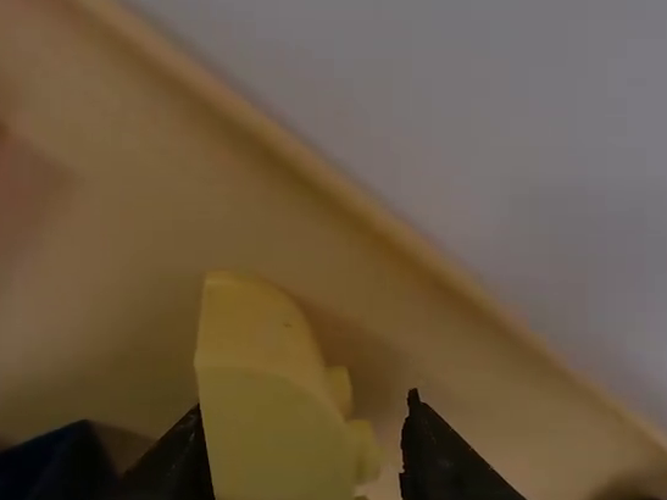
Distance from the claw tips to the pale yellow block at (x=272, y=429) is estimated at 2.8 centimetres.
